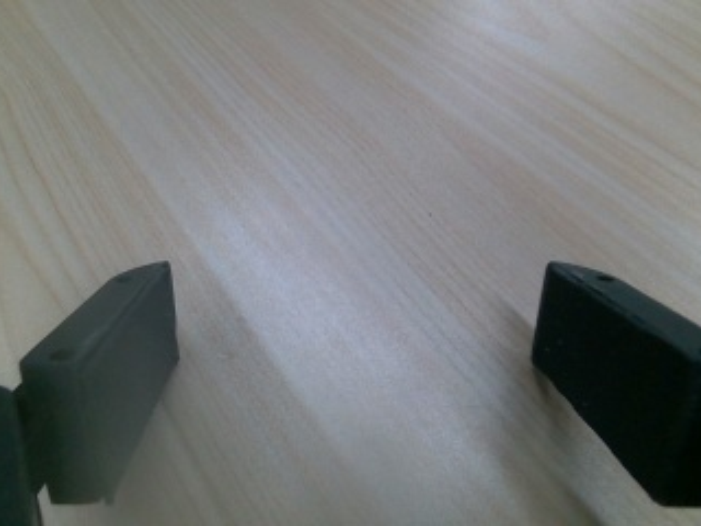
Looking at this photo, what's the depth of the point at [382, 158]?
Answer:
About 0.133 meters
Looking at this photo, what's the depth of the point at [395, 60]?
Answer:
About 0.153 meters
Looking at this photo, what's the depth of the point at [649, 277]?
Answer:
About 0.120 meters
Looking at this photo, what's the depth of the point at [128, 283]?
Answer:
About 0.078 meters
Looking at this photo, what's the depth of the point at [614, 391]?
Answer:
About 0.074 meters
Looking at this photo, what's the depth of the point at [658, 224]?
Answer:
About 0.127 meters
